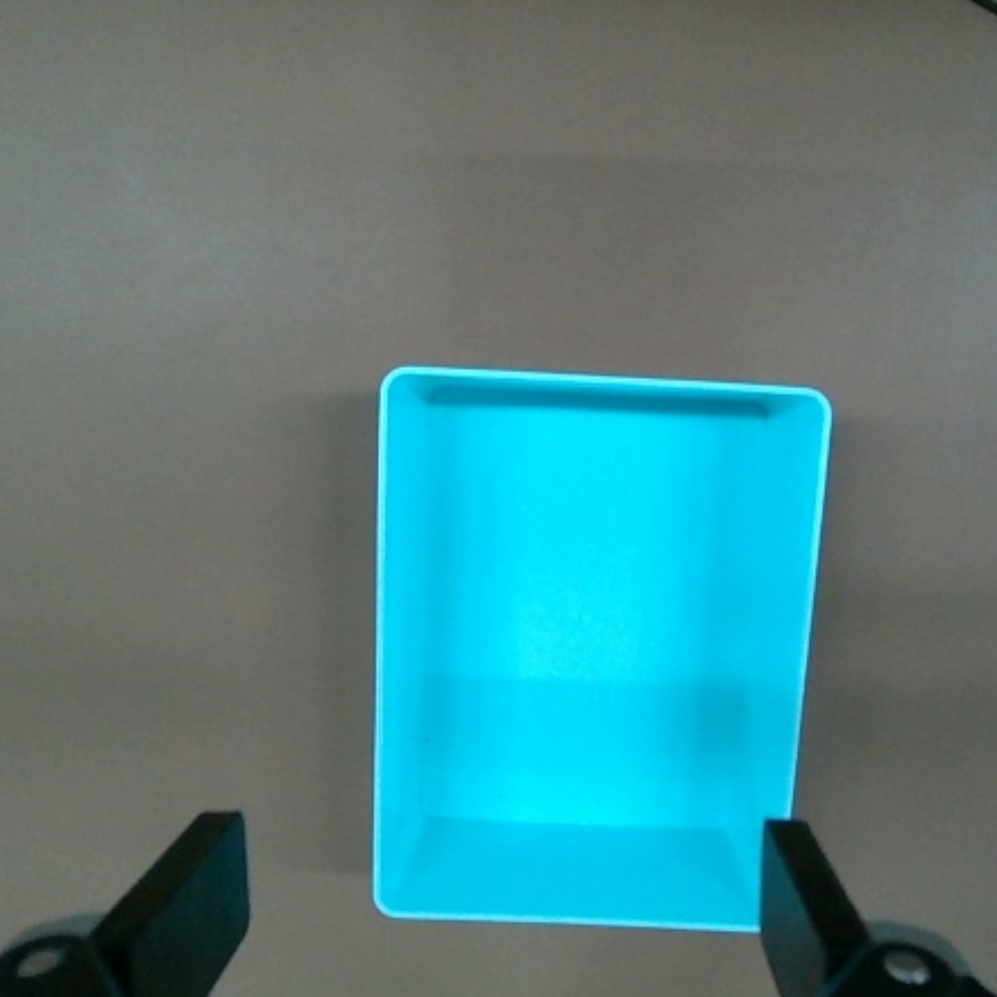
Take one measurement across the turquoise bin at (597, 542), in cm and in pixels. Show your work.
Physical size ~ 30.9 cm
Edge pixels: (580, 921), (607, 380)
Size in the image = sqrt((607 - 580)**2 + (921 - 380)**2) = 542 px
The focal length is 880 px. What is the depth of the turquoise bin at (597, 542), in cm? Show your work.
Distance = focal length * physical size / size in the image = 880 * 30.9 / 542 = 50.2 cm
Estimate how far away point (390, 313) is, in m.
0.52
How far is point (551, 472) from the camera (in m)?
0.53
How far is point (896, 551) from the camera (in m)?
0.54
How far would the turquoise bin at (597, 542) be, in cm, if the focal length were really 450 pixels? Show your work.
Distance = focal length * physical size / size in the image = 450 * 30.9 / 542 = 25.7 cm
